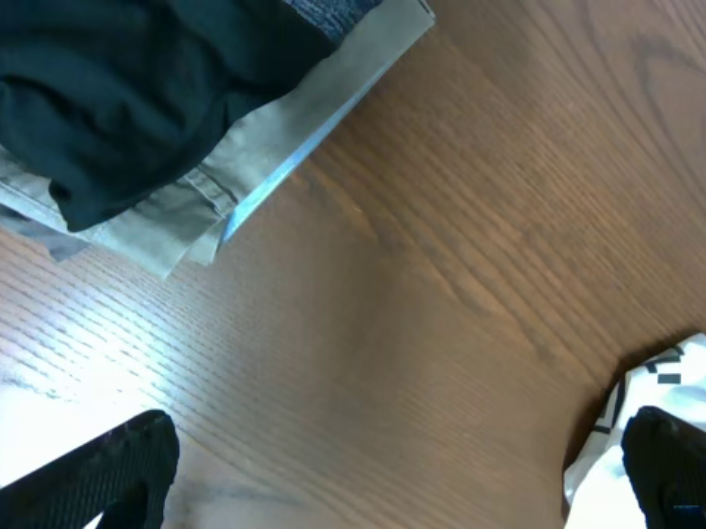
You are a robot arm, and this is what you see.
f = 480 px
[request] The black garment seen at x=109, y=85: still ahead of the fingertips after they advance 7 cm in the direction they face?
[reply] yep
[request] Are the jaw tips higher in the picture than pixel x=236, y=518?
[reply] yep
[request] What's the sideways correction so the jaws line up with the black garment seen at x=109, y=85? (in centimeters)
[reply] left 12.3 cm
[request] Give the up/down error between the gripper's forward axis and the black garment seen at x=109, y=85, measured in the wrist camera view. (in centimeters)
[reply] up 5.3 cm
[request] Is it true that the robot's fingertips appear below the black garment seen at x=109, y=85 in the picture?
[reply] yep
